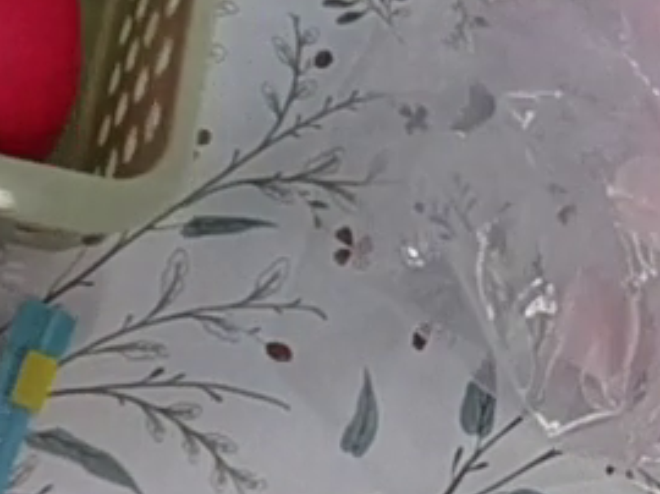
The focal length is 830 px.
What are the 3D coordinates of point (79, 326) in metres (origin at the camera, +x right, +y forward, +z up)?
(-0.068, 0.220, -0.022)

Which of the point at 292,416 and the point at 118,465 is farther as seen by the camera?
the point at 292,416

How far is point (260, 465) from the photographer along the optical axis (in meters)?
0.232

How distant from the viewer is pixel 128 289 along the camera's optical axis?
227 mm

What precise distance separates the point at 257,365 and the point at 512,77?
153mm

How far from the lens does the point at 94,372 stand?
0.219 m

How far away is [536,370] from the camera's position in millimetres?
284

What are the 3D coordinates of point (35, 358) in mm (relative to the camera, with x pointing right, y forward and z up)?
(-76, 206, -29)

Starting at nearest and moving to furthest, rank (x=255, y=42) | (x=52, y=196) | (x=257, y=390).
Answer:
(x=52, y=196)
(x=257, y=390)
(x=255, y=42)

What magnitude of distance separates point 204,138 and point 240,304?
0.166ft

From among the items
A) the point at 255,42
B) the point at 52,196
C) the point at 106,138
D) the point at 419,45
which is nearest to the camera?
the point at 52,196

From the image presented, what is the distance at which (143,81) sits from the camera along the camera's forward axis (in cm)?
18.2

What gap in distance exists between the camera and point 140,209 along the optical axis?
15.0cm

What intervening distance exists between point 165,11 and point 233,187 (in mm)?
78

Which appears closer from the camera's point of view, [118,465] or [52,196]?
[52,196]

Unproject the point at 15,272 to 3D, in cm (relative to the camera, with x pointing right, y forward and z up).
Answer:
(-8.4, 21.4, -0.8)

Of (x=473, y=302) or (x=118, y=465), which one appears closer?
(x=118, y=465)

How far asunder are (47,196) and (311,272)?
0.122 m

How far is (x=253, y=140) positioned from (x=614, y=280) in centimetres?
15.3

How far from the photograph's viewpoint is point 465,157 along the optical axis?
0.957ft

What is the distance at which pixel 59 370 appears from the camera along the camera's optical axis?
0.215 meters

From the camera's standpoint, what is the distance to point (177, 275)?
0.235m

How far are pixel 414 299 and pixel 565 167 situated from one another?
9.1cm
